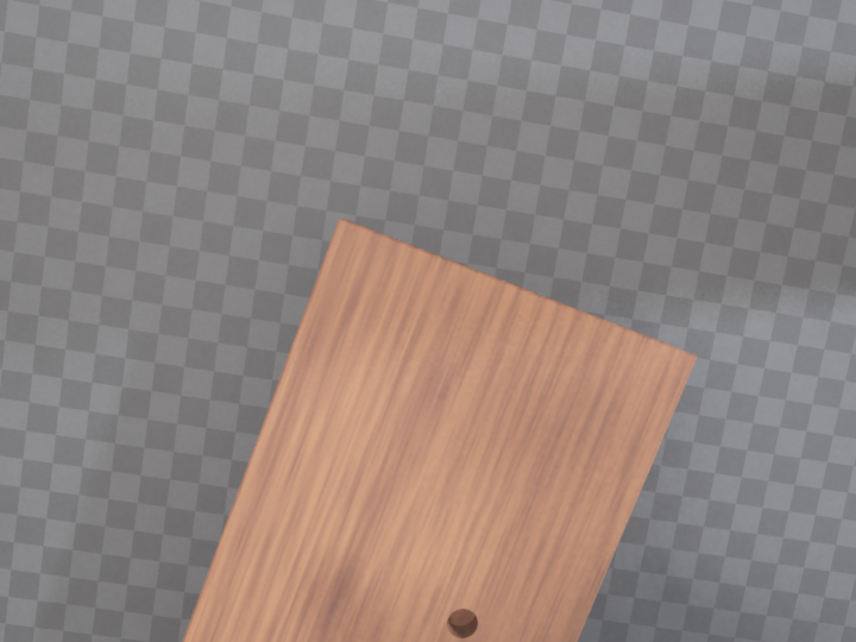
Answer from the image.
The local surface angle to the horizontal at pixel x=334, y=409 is 0°.
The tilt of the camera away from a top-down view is 7°.
